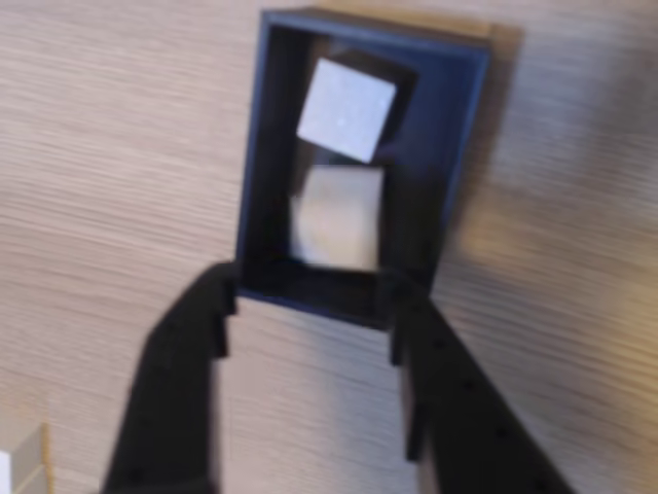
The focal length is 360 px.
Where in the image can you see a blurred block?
(337,217)

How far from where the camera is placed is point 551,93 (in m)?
0.110

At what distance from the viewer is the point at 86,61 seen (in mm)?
124

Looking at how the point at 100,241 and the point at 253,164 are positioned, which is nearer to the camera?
the point at 253,164

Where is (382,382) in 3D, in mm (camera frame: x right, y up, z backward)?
(23, -54, -147)

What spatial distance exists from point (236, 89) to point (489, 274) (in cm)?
11.1

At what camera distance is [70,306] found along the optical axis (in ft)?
0.513

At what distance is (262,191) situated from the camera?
0.113 meters

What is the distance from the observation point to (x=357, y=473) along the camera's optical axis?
161mm

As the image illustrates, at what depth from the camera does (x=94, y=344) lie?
0.160m

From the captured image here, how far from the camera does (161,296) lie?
14.7 centimetres

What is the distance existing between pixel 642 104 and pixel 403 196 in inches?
2.97

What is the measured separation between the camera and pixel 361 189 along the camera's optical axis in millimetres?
113

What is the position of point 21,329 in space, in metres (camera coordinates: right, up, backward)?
(-0.142, -0.036, -0.165)

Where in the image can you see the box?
[465,133]

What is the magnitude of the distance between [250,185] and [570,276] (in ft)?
0.374

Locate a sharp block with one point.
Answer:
(348, 108)

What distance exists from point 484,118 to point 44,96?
0.157m
